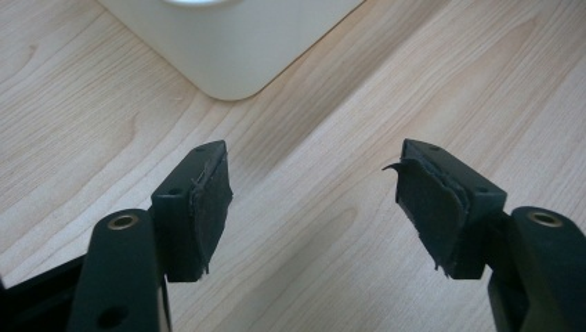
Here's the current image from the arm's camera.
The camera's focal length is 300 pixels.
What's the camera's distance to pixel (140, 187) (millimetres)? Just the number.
162
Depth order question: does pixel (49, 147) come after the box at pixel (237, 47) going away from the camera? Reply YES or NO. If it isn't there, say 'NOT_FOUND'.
YES
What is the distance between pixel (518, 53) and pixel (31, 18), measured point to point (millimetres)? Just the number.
336
